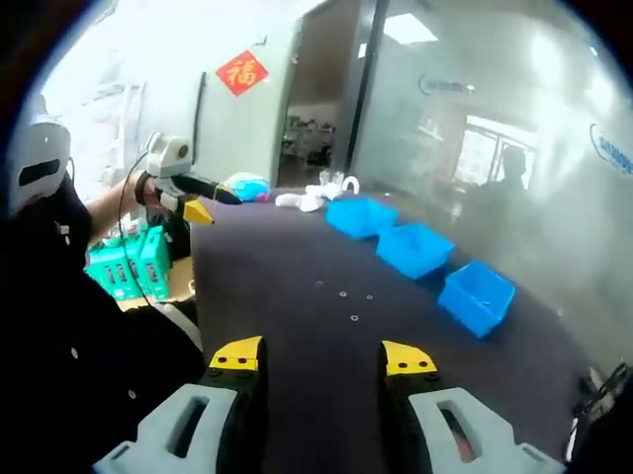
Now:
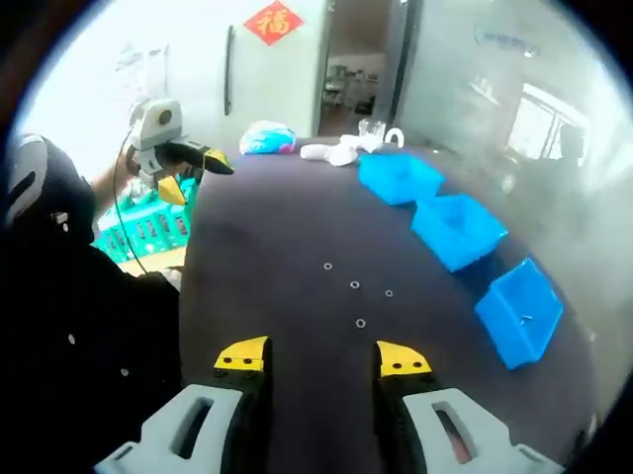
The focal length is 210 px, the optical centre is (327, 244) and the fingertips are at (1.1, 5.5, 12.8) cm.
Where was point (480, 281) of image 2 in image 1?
[438, 283]
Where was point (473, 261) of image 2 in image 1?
[430, 271]
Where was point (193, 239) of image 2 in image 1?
[198, 266]
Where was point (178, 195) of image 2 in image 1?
[204, 213]
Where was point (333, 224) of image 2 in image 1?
[315, 255]
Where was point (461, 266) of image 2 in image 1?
[421, 274]
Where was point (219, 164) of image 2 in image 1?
[229, 195]
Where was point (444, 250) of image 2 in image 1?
[405, 265]
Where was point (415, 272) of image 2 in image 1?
[386, 282]
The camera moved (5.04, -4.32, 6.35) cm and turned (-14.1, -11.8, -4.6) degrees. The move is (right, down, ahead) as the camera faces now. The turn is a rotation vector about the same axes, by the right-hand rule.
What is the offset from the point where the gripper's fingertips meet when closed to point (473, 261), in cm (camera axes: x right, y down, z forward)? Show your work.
Same point in image 1: (430, 271)
Lens distortion: large, but it has little effect on this depth
Without the rotation = (430, 271) rotated by (14.1, 11.8, 4.6) degrees = (489, 230)
Disparity in y = 230 - 261 = -31 px
Pixels from centre = 230 - 244 = -14 px
Depth = (focal length · move down - pixels from centre · move ahead) / disparity = (210 · (-4.32) - (-14) · 6.35) / (-31) = (-907.2 - (-88.9)) / (-31) = -818.3 / (-31) = 26.4 cm
Right of the camera ≈ 22.2 cm
Down from the camera ≈ 2.6 cm
From the fingertips = (right, down, depth) - fingertips = (22.2, 2.6, 26.4) - (1.1, 5.5, 12.8) = (21.1, -2.9, 13.6) cm
If I closed now, would that point be between the fingertips? no
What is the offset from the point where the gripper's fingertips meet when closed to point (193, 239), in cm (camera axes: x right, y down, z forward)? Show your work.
Same point in image 1: (198, 266)
Lens distortion: large, but it has little effect on this depth
Without the rotation = (198, 266) rotated by (14.1, 11.8, 4.6) degrees = (252, 206)
Disparity in x = 252 - 193 = 59 px
Pixels from centre = 252 - 327 = -75 px
Depth = (focal length · move right - pixels from centre · move ahead) / disparity = (210 · 5.04 - (-75) · 6.35) / 59 = (1058.4 - (-476.25)) / 59 = 1534.65 / 59 = 26.0 cm
Right of the camera ≈ -19.4 cm
Down from the camera ≈ -0.7 cm
From the fingertips = (right, down, depth) - fingertips = (-19.4, -0.7, 26.0) - (1.1, 5.5, 12.8) = (-20.5, -6.2, 13.2) cm
If I closed now, would that point be between the fingertips? no
